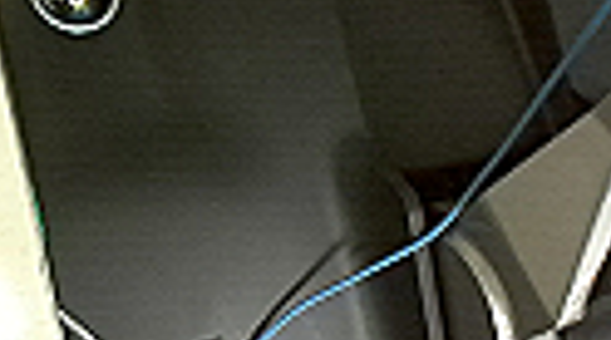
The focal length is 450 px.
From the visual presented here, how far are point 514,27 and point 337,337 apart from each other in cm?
31.3

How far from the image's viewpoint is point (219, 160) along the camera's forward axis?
0.295 metres

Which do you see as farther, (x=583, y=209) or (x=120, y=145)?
(x=120, y=145)

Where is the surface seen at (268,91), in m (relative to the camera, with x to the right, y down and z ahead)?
(-0.026, -0.055, 0.308)

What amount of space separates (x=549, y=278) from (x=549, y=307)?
1.5 cm

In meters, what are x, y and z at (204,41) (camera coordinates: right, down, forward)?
(-0.069, -0.087, 0.300)

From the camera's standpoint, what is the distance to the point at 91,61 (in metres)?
0.277

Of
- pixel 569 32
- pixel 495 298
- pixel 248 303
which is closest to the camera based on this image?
pixel 495 298

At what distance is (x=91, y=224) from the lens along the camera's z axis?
0.895 feet

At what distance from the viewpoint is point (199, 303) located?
0.284 metres

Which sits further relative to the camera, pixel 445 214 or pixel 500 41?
pixel 500 41

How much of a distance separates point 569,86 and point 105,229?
0.382 meters

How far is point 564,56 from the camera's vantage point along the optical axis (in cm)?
36.3

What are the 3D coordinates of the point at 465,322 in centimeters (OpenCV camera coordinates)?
(9.4, 9.0, 26.6)

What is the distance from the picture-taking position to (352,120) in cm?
31.7

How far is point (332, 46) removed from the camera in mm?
321

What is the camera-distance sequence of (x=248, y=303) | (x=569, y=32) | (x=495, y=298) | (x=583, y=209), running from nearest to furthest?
(x=583, y=209) < (x=495, y=298) < (x=248, y=303) < (x=569, y=32)

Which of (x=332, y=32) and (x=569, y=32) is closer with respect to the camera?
(x=332, y=32)

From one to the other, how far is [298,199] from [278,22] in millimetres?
126

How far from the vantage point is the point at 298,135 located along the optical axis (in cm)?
30.9

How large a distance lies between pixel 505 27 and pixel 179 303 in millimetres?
361

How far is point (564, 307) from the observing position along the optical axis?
0.225 m

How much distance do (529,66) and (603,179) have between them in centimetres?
23.4
